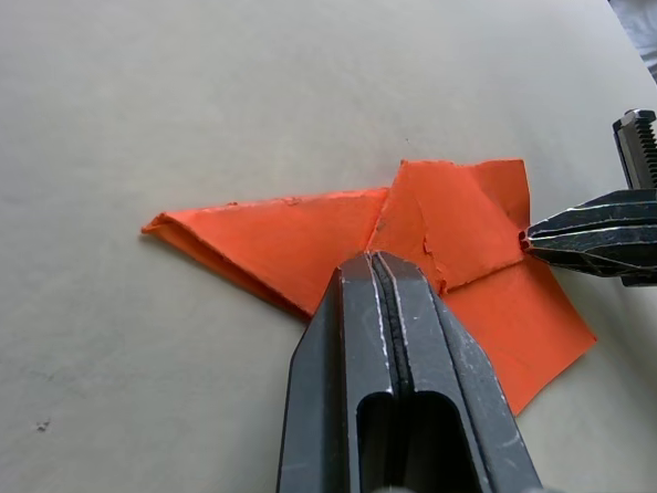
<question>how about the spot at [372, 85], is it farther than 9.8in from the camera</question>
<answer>no</answer>
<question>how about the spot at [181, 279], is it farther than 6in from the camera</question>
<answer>no</answer>
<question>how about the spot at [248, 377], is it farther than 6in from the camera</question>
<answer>no</answer>
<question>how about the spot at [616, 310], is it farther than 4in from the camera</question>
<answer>yes</answer>
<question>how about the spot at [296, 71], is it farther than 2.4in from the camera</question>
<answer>yes</answer>
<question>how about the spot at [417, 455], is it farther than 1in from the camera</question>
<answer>yes</answer>
